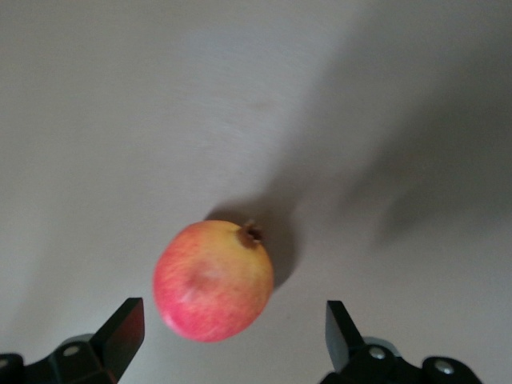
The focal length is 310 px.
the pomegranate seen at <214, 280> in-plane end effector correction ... left: 1.4 centimeters, up: 1.0 centimeters
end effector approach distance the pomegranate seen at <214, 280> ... 1.1 centimeters
